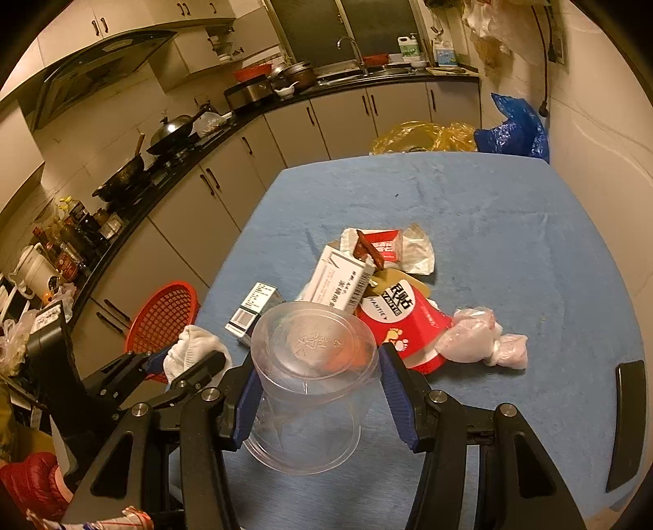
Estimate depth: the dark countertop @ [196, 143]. It's about 1.221 m away.
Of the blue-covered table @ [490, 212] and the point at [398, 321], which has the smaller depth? The point at [398, 321] is in front.
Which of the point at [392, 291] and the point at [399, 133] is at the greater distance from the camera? The point at [399, 133].
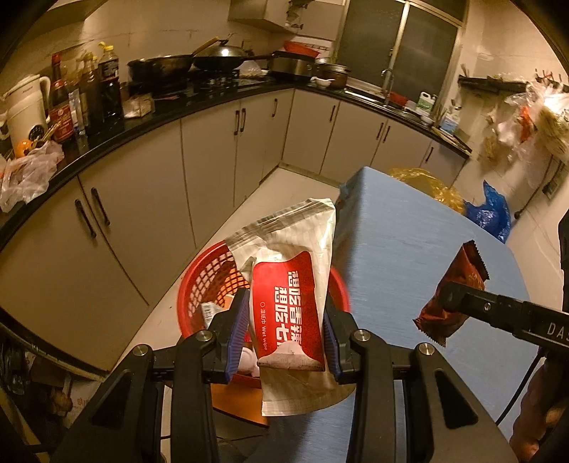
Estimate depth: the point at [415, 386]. It's about 0.052 m away.
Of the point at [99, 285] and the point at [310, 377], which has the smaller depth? The point at [310, 377] is in front.
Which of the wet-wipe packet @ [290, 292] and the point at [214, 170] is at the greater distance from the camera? The point at [214, 170].
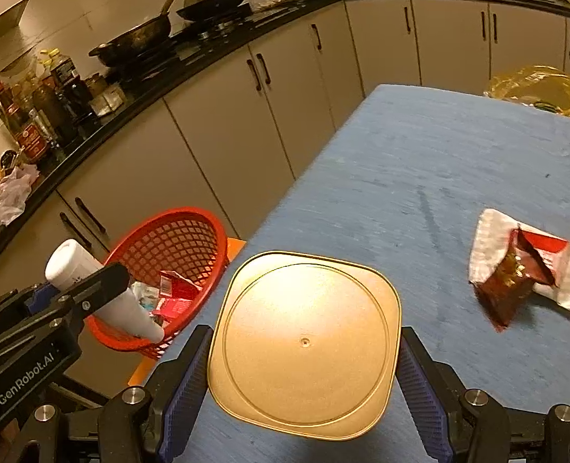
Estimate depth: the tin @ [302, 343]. It's about 0.105 m away.
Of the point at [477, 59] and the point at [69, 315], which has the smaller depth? The point at [69, 315] is in front.
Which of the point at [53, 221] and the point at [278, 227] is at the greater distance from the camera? The point at [53, 221].
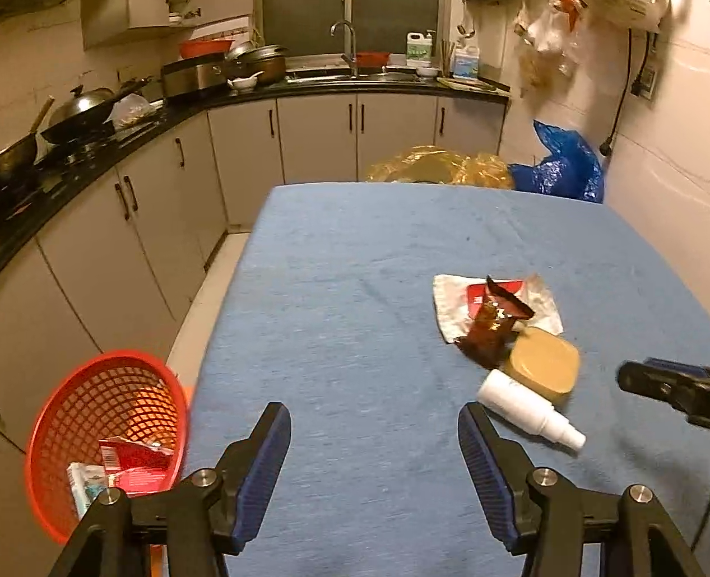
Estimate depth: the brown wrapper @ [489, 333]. It's about 0.276 m away.
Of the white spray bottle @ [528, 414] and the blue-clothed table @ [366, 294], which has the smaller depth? The white spray bottle is in front.
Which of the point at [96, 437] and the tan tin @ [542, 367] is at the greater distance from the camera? The point at [96, 437].
